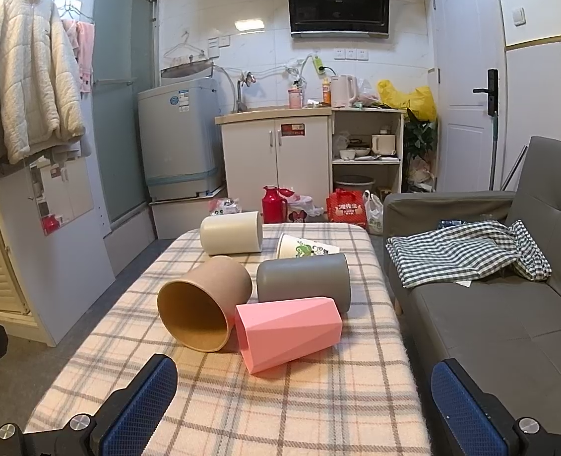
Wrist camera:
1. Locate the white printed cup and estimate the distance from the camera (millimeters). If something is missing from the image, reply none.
(306, 247), 398 mm
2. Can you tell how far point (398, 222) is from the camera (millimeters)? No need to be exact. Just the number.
1053
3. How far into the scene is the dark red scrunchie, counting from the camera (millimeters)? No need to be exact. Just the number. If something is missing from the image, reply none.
none
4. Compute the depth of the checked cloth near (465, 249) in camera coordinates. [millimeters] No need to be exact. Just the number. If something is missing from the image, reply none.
808
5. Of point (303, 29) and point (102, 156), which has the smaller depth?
point (102, 156)
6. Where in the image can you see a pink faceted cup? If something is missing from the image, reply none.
(289, 334)
